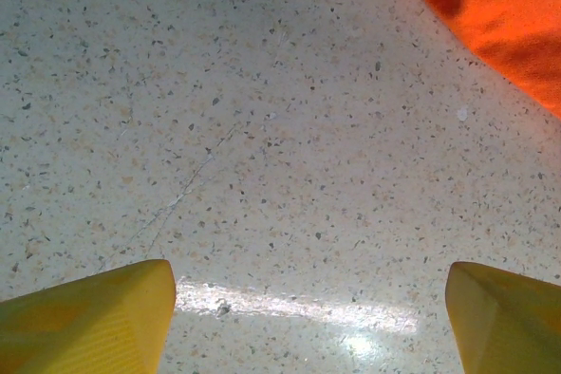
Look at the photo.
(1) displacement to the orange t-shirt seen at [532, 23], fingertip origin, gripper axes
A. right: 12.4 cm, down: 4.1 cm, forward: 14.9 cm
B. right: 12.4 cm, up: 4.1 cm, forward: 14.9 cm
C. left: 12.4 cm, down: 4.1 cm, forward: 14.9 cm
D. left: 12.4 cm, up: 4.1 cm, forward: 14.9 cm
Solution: B. right: 12.4 cm, up: 4.1 cm, forward: 14.9 cm
